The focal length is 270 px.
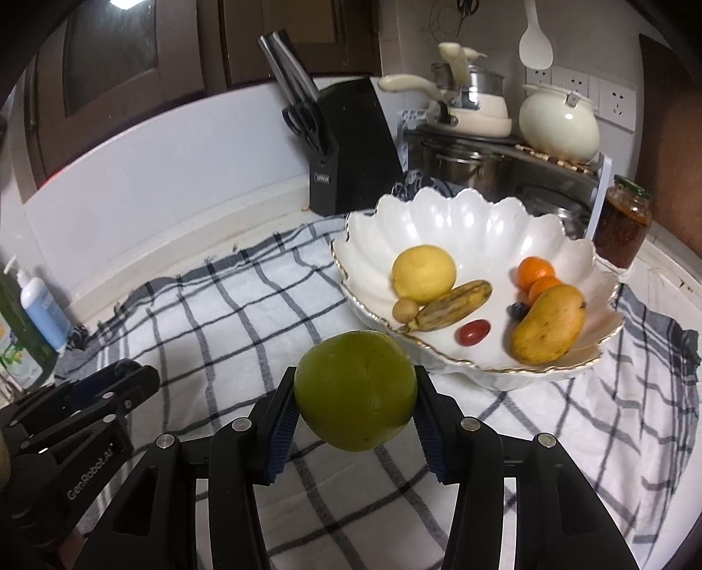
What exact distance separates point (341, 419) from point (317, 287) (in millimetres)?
228

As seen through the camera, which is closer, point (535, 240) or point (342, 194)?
point (535, 240)

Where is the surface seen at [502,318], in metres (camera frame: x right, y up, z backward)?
(0.142, -0.017, -0.234)

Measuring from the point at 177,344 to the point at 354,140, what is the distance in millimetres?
364

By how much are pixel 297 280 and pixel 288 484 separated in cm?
22.4

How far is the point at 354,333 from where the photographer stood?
9.9 centimetres

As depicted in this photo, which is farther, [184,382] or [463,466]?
[184,382]

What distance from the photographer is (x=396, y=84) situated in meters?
0.286

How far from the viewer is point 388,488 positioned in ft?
0.472

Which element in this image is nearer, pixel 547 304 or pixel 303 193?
pixel 547 304

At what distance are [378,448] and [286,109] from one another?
0.434 metres

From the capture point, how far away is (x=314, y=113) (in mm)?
301

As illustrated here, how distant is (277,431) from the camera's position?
0.075 metres

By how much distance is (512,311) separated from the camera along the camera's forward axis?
23.0 centimetres

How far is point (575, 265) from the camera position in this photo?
229 mm

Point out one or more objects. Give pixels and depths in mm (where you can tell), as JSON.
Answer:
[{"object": "small banana", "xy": [452, 305], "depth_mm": 214}, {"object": "red cherry tomato", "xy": [474, 332], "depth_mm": 207}, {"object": "cream kettle", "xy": [560, 121]}, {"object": "yellow lemon", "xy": [424, 274], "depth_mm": 226}, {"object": "black knife block", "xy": [351, 154], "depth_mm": 365}, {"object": "mango", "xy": [549, 325], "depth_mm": 167}]

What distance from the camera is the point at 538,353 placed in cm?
17.0

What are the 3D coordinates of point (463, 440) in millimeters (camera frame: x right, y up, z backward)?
(32, -41, -67)
